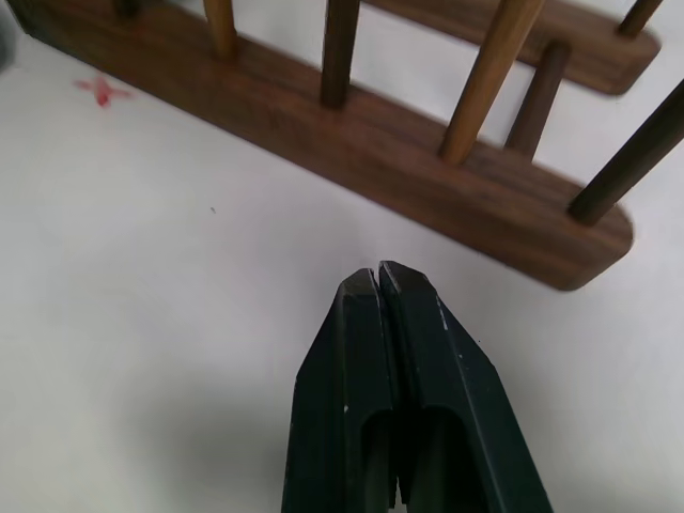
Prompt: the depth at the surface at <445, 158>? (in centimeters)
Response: 12.4

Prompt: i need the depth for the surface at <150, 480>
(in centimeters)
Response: 9.6

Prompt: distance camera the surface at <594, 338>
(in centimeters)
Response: 12.2

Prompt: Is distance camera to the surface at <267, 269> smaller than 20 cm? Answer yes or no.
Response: Yes.

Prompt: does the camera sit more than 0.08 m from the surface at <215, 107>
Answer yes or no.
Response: Yes.

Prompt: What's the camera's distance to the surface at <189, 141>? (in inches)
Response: 5.7

